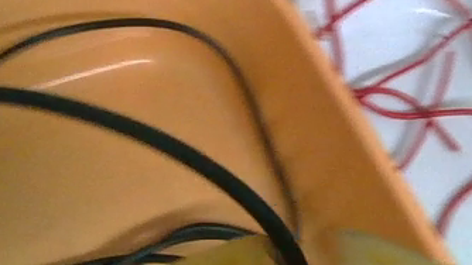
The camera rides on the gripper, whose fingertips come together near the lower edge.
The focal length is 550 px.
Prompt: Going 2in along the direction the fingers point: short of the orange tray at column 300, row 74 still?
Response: yes

